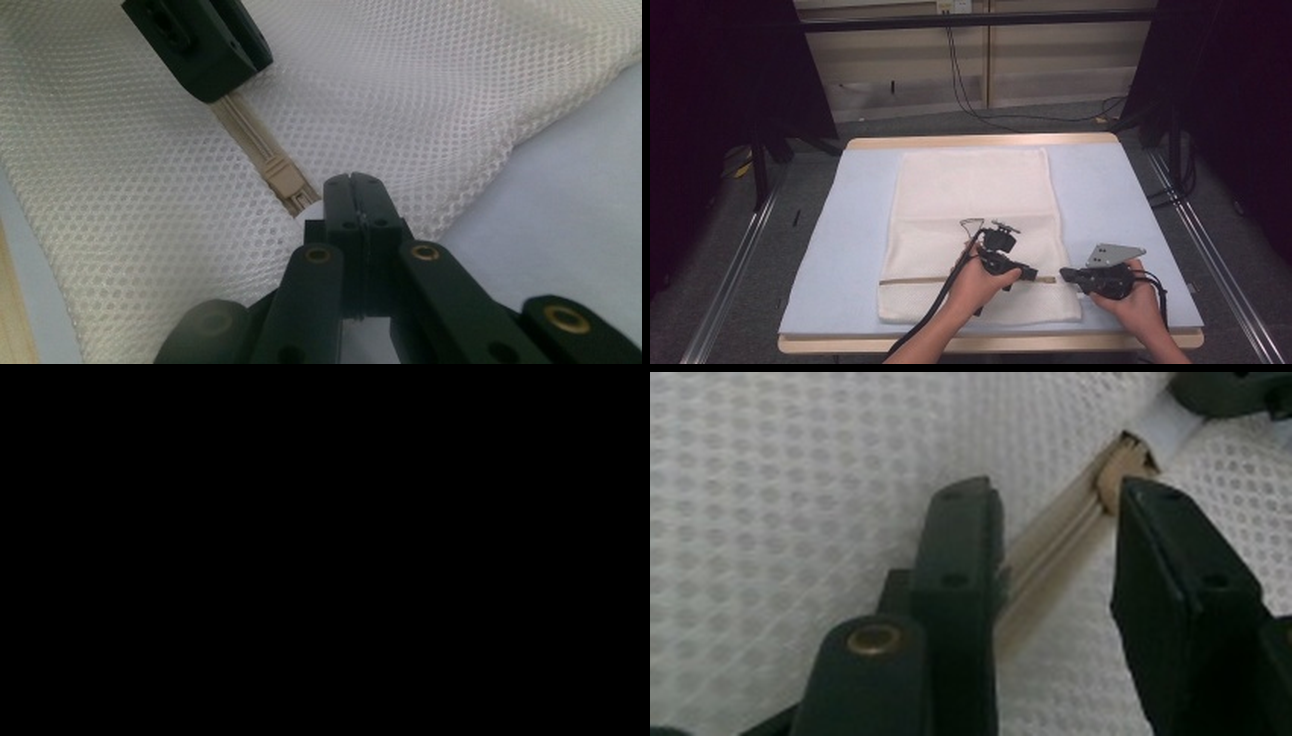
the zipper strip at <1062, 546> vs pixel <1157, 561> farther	zipper strip at <1062, 546>
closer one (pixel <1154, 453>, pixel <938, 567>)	pixel <938, 567>
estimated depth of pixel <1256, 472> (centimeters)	14.5
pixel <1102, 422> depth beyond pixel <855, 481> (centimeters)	3.1
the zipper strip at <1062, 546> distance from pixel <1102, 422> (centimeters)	3.2
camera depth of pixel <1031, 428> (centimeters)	11.5
